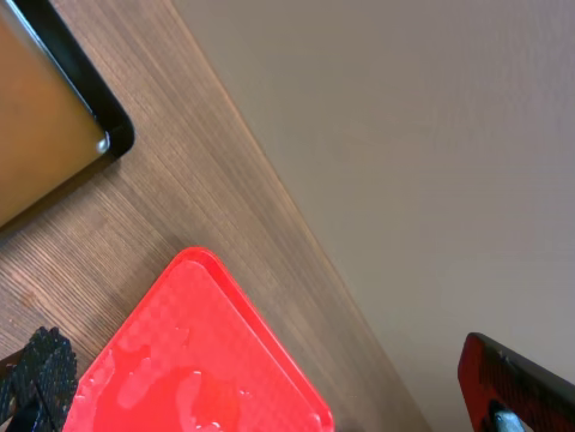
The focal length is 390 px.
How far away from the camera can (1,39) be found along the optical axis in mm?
310

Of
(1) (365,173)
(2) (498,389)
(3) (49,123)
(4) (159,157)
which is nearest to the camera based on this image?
(2) (498,389)

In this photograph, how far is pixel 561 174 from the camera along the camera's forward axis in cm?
46.5

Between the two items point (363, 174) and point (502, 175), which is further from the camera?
point (363, 174)

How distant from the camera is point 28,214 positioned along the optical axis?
0.994ft

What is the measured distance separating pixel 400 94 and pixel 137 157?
0.317 metres

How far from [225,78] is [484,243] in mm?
436

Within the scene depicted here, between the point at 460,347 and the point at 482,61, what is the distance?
52.7cm

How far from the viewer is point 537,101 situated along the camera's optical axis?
0.427m

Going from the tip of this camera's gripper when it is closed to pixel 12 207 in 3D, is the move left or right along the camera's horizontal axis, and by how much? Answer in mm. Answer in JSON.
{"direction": "left", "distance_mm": 212}

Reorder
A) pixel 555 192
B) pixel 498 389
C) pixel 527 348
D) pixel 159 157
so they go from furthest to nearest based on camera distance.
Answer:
1. pixel 527 348
2. pixel 555 192
3. pixel 159 157
4. pixel 498 389

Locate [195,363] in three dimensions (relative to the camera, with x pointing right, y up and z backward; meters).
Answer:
(-0.101, -0.160, -0.419)

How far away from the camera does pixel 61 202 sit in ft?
1.091

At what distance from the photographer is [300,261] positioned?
62.8 centimetres

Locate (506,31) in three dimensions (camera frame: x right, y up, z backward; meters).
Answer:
(0.218, 0.184, -0.398)

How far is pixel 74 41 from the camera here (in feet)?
1.072

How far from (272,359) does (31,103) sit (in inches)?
16.07

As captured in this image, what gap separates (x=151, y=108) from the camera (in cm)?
43.5

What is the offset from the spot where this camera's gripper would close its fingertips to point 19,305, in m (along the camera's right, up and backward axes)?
(-0.204, -0.036, -0.196)

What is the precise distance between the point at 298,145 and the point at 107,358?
0.375m

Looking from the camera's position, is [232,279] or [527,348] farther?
[527,348]

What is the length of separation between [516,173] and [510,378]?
47.8 cm

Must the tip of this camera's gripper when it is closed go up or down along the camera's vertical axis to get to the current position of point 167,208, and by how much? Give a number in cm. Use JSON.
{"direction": "up", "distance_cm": 4.3}

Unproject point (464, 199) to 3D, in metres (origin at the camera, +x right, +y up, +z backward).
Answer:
(0.238, 0.022, -0.537)

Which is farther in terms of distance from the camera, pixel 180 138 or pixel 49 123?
pixel 180 138

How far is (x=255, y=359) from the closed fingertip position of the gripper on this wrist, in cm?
43.3

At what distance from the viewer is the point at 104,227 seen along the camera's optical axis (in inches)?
14.29
